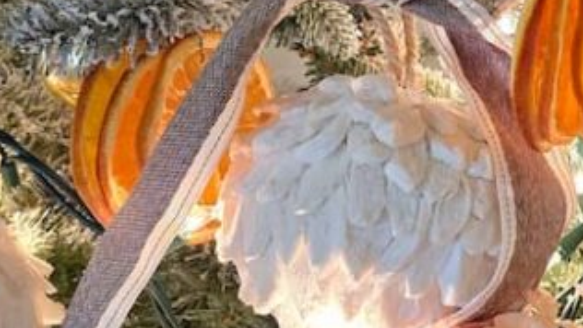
The distance separating the spot at pixel (x=283, y=223) and the burlap bow at (x=220, y=120) is roughly 3.6cm.
The vector from the spot at pixel (x=412, y=308) to the spot at pixel (x=460, y=188) has a length of 3.9cm.
In this image, the depth of the burlap bow at (x=220, y=120) is roughly 52.1cm.
From the lens, the spot at pixel (x=460, y=188) is about 52.5cm away.
In this image, the depth of the spot at pixel (x=535, y=70) is roughly 51.8cm.
From where the picture was taken, the spot at pixel (x=283, y=223) is about 51.8cm away.
The camera sees the spot at pixel (x=412, y=308) at a depth of 52.8cm.
